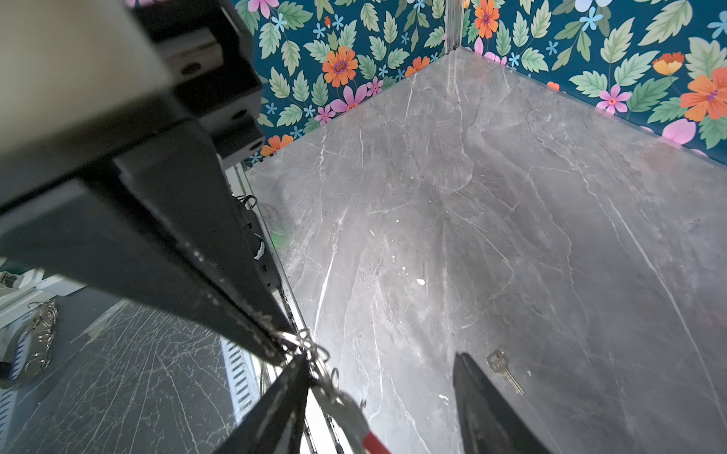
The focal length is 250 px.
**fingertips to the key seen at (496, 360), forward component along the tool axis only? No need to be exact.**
The key seen at (496, 360): 159 mm.

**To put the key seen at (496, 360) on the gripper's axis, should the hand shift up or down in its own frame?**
Shift down.

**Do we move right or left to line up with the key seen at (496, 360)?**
Right, no doubt.

